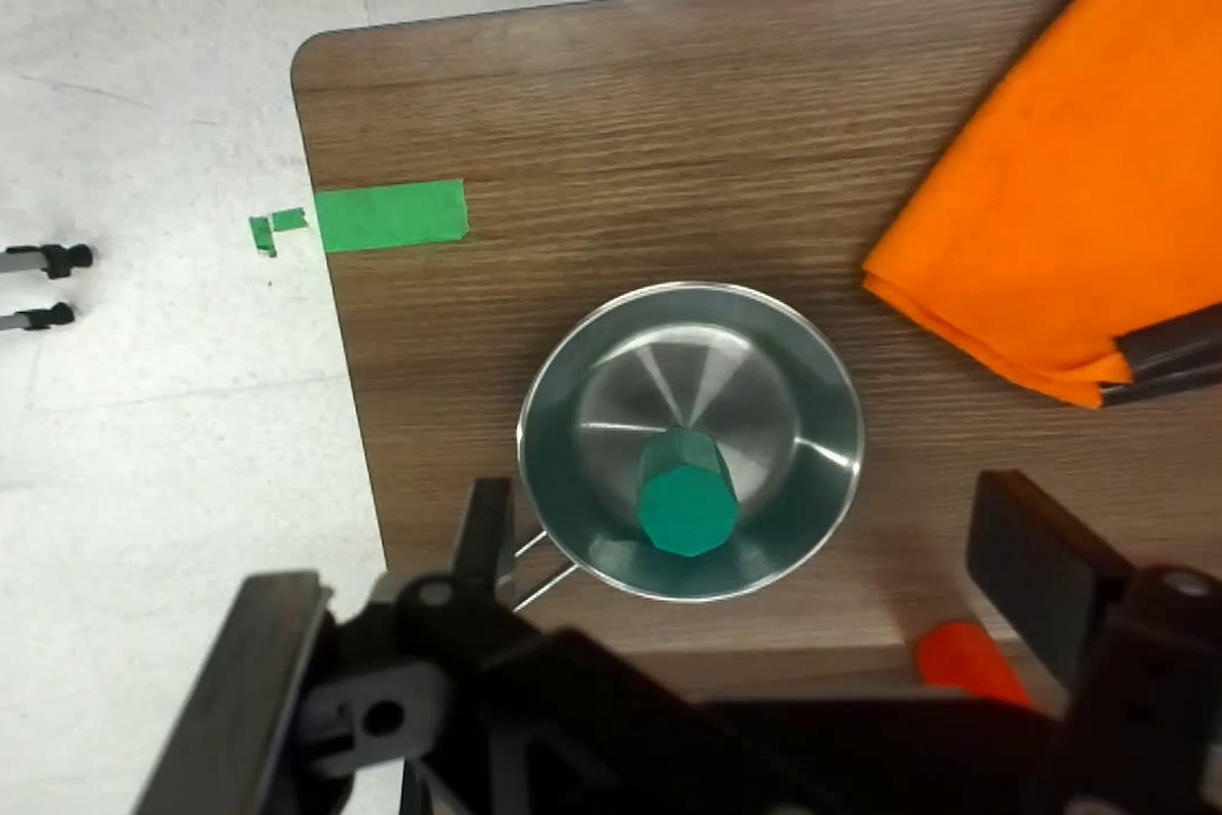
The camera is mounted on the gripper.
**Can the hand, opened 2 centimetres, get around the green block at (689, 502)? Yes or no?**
no

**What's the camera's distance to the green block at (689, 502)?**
roughly 31.4 centimetres

